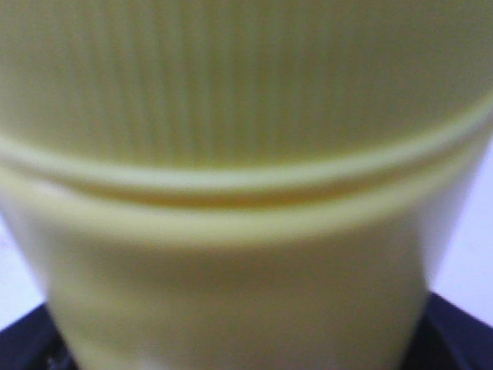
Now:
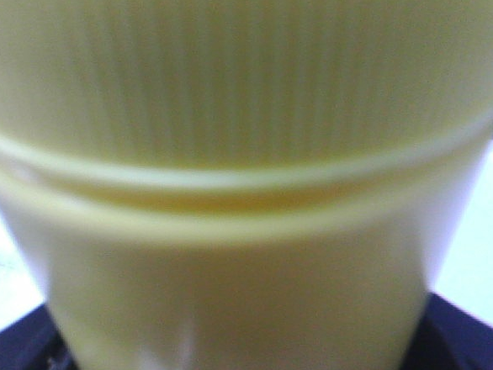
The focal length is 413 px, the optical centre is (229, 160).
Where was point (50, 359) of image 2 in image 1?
on the gripper
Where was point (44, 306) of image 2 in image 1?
on the gripper
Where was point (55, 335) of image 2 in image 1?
on the gripper
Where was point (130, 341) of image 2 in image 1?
on the gripper
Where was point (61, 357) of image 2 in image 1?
on the gripper
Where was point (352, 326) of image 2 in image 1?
on the gripper
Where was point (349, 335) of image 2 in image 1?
on the gripper
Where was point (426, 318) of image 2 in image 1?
on the gripper
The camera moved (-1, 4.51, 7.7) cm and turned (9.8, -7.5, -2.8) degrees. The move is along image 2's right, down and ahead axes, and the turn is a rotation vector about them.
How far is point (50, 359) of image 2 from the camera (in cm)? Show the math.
Same point in image 1: it moves with the camera, so can't triangulate
Estimated depth ≈ 6.3 cm
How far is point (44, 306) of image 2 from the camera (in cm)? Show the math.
Same point in image 1: it moves with the camera, so can't triangulate
Estimated depth ≈ 6.9 cm
